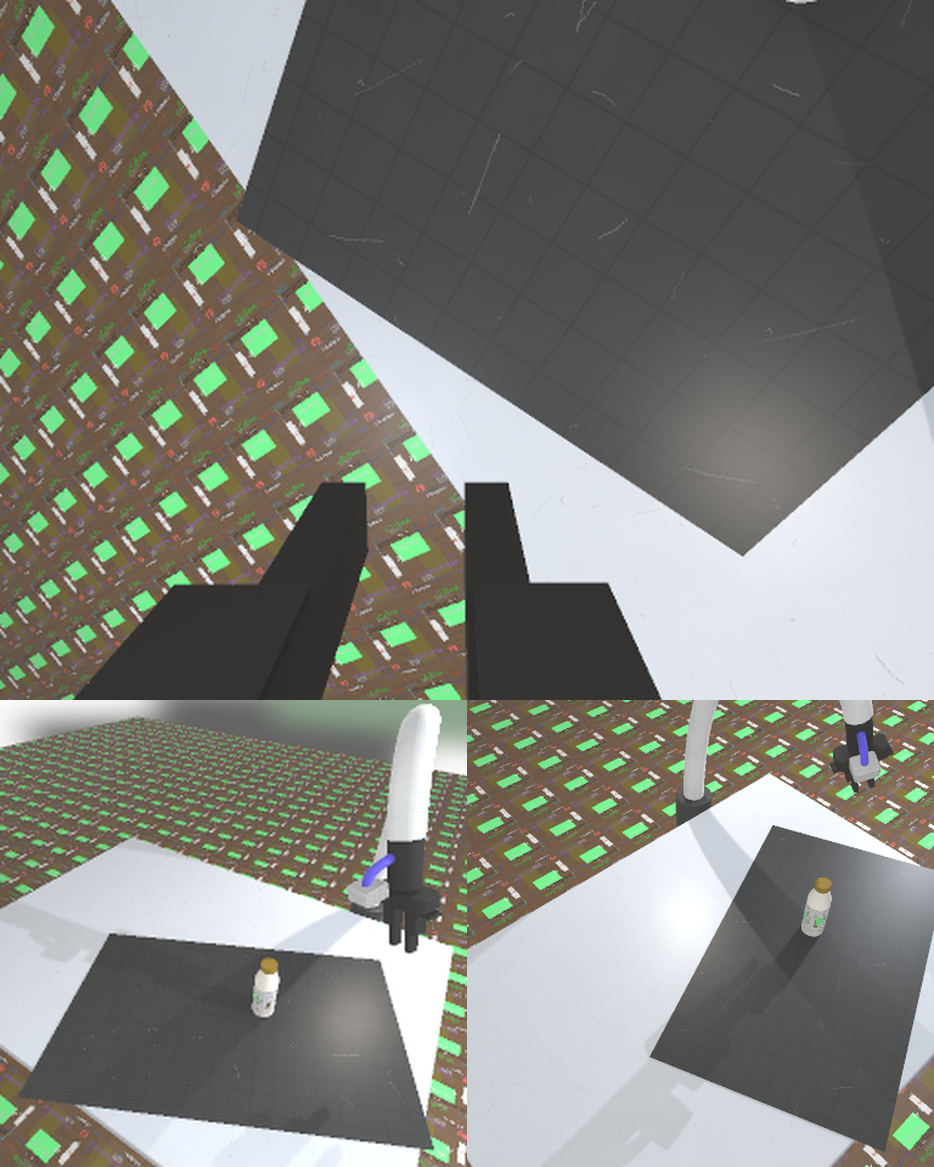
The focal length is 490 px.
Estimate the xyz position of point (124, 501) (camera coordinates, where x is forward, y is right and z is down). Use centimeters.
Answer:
(147.2, -103.0, 45.9)

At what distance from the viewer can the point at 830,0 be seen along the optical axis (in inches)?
8.71

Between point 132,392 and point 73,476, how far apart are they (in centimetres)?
45.2

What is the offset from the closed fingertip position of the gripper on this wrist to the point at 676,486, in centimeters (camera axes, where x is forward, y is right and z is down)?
(19.9, 14.3, 4.8)

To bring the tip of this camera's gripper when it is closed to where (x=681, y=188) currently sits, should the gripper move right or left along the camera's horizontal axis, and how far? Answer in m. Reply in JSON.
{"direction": "right", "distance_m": 0.125}

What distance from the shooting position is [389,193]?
30.8 centimetres

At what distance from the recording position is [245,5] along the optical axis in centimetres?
30.4

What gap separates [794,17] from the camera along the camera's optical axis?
0.23 meters

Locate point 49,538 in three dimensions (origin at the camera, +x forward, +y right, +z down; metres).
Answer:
(1.649, -1.405, 0.637)

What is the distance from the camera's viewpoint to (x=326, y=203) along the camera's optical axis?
1.060ft

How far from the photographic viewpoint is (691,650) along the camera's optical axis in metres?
0.34

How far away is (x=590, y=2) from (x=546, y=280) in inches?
5.66

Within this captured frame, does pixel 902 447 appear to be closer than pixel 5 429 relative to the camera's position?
Yes

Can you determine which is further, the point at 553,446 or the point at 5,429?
the point at 5,429

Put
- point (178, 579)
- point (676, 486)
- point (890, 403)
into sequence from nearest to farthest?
point (890, 403) → point (676, 486) → point (178, 579)

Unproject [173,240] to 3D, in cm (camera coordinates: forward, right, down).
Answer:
(113.9, -68.6, -25.7)

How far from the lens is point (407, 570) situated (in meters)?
1.22

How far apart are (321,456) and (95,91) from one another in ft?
3.16

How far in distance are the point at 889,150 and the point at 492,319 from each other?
21.4 centimetres

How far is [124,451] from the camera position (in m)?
1.41

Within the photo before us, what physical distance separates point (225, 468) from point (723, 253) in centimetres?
135.1

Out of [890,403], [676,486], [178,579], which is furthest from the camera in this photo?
[178,579]

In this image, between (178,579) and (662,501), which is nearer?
(662,501)

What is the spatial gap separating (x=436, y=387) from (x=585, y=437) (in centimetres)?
10.5

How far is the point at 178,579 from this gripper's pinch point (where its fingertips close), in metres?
1.78

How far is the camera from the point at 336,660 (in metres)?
1.39
